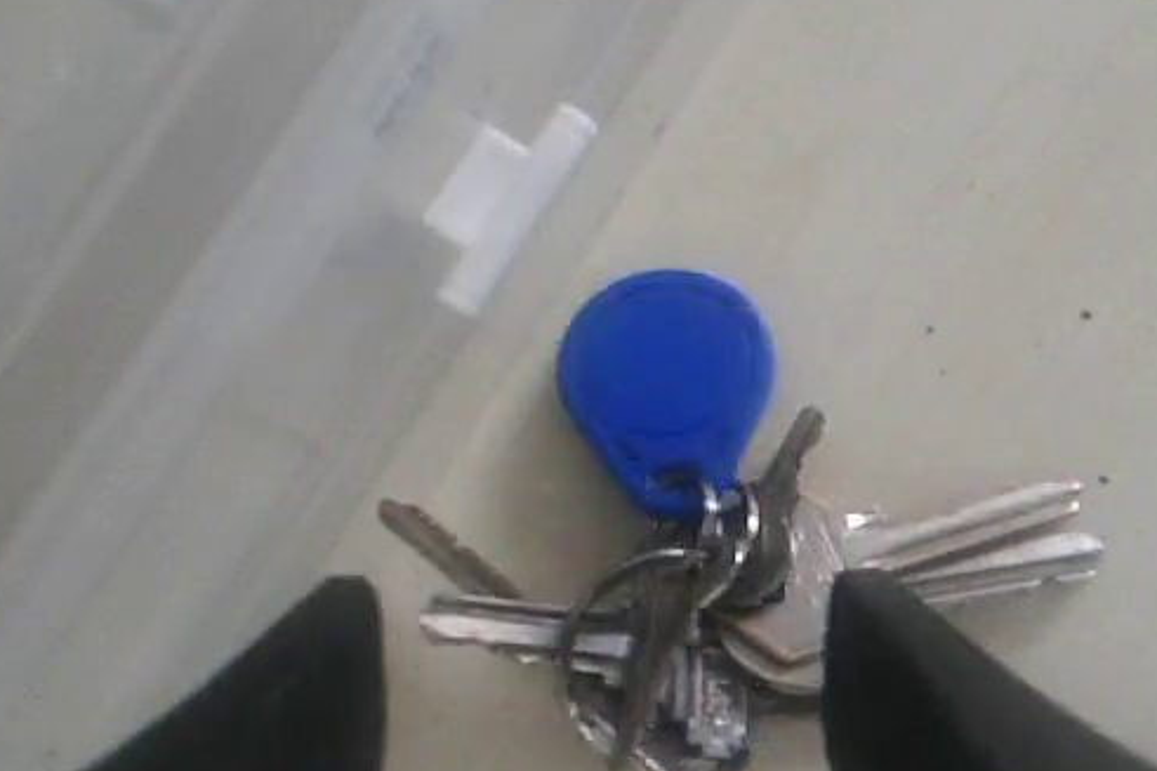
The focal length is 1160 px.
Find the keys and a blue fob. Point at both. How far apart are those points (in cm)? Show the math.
Keys: pixel (736, 597), depth ≈ 15.9 cm
Blue fob: pixel (668, 385), depth ≈ 15.7 cm
Offset in the image plane ≈ 3.1 cm
Depth offset = 15.9 - 15.7 = 0.2 cm
Distance = sqrt(offset in the image plane^2 + depth offset^2) = sqrt(3.1^2 + 0.2^2) = 3.1 cm
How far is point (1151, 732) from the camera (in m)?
0.153
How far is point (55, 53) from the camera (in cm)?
20.0
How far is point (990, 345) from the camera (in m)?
0.166
